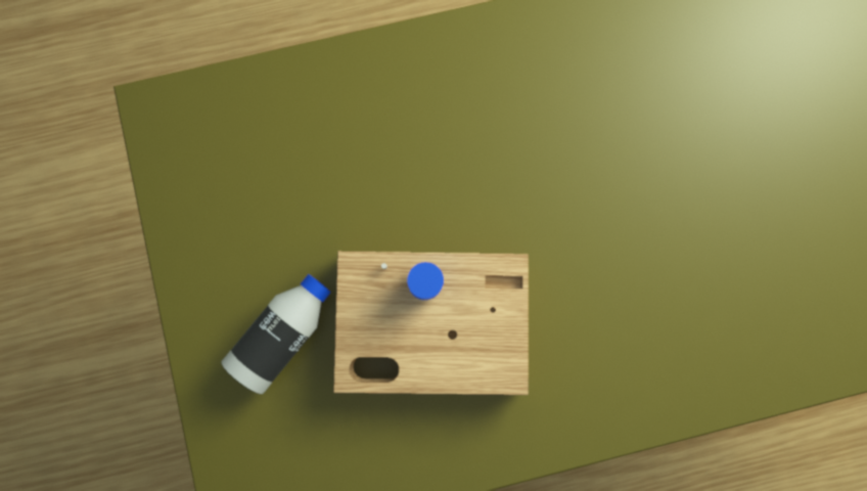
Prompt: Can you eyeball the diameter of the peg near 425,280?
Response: Approx. 3.4 cm

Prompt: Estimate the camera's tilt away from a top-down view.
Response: Approx. 7°

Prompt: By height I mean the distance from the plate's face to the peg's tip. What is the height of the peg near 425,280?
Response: Approx. 4.9 cm

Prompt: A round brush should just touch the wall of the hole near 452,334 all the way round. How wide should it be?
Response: Approx. 1.0 cm

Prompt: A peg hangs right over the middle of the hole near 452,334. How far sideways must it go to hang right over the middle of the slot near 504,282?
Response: Approx. 7.4 cm

